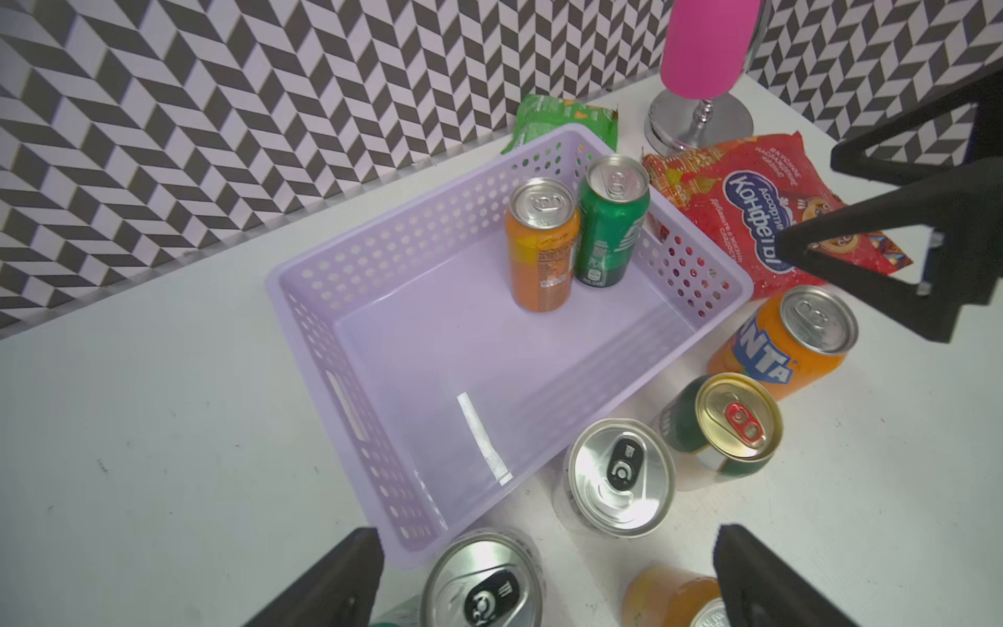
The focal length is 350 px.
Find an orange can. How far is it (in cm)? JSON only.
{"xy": [541, 216], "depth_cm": 29.2}
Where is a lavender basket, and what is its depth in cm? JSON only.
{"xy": [454, 386], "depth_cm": 34.5}
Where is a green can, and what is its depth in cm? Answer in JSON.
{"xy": [719, 423], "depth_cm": 22.5}
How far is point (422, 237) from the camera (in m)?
0.369
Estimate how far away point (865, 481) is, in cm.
32.0
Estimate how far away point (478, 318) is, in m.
0.378
